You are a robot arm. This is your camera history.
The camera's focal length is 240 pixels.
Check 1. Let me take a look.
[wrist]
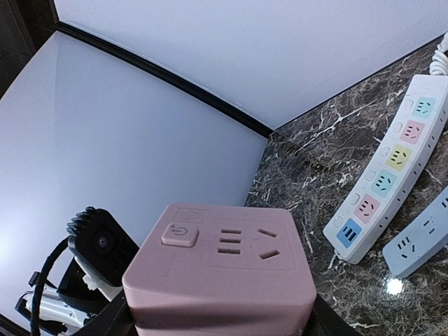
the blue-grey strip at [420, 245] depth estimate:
184 millimetres
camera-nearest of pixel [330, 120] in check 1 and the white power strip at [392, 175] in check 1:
the white power strip at [392, 175] in check 1
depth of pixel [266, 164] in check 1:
745 millimetres
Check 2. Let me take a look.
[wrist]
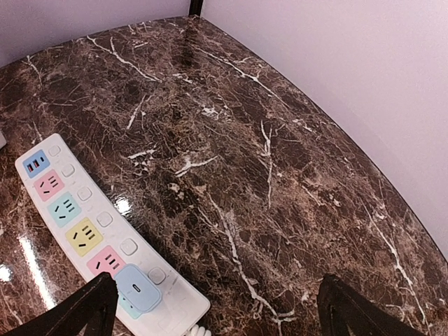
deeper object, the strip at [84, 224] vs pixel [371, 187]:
pixel [371, 187]
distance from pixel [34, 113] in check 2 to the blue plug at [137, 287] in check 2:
354 millimetres
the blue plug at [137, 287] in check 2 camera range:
173 millimetres
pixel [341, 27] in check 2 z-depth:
389 millimetres
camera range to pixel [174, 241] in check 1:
85 millimetres
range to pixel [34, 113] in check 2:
326 millimetres
